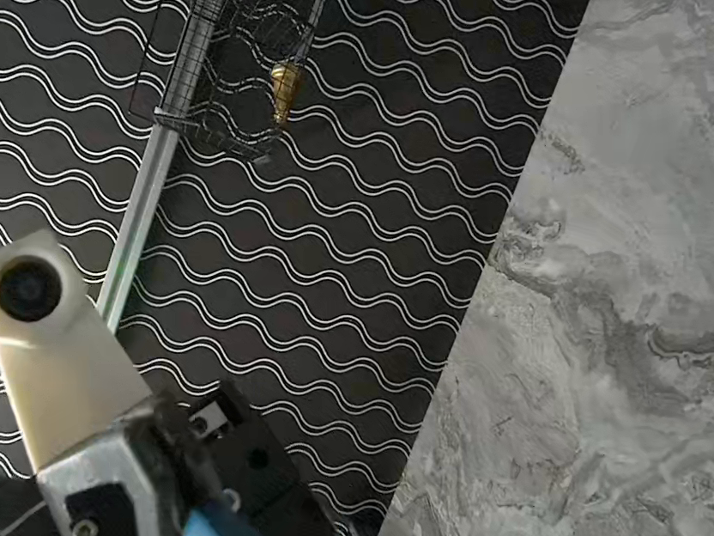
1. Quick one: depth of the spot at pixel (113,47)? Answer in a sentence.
I'd estimate 0.599 m.
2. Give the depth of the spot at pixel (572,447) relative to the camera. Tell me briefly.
0.487 m from the camera.
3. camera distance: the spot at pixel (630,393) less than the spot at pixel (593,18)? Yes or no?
yes
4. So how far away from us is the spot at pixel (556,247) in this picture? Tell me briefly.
Close to 0.591 m.
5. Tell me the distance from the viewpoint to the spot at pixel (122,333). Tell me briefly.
About 0.641 m.
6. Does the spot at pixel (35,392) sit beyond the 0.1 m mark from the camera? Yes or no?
yes
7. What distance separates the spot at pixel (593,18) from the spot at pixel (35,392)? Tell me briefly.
Straight line: 0.668 m.
